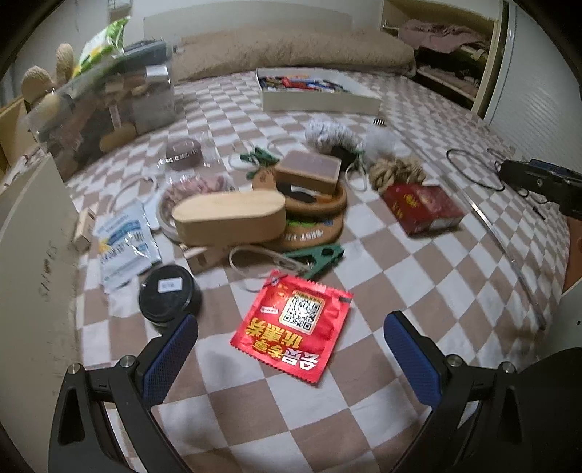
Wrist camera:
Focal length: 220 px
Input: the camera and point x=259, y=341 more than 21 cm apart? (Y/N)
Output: N
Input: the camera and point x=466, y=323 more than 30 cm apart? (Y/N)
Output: N
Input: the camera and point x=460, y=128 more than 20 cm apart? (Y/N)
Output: Y
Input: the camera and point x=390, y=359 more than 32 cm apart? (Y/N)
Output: N
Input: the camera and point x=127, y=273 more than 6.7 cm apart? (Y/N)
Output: Y
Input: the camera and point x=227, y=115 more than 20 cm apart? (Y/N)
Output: Y
